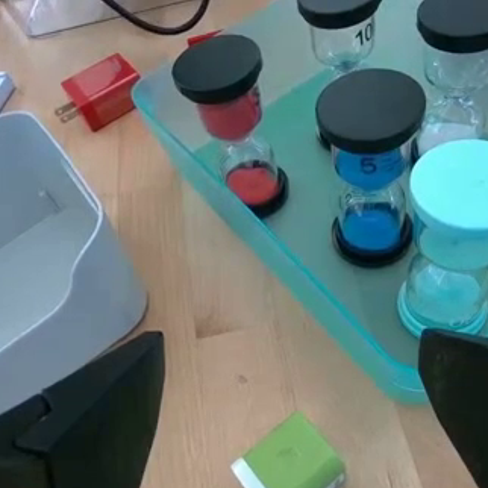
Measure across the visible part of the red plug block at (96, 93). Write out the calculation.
Physical span ~ 4.8 cm
Endpoints: (83, 71), (113, 120)
Apparent span = sqrt((113 - 83)**2 + (120 - 71)**2) = 57 px
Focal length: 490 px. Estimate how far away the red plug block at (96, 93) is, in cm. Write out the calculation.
Depth = focal length * physical span / apparent span = 490 * 4.8 / 57 = 41.3 cm
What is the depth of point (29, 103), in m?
0.45
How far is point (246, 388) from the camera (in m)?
0.26
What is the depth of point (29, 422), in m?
0.07
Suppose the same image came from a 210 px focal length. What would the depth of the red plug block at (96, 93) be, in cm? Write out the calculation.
Depth = focal length * physical span / apparent span = 210 * 4.8 / 57 = 17.7 cm
